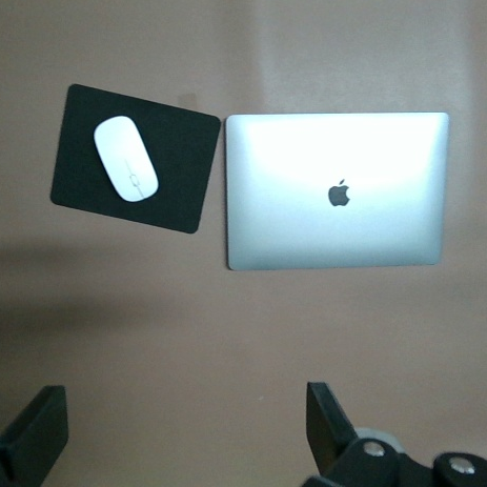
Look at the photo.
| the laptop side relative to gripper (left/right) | right |
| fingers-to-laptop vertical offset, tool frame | up by 3.7 inches |
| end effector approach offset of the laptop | 15.9 inches |
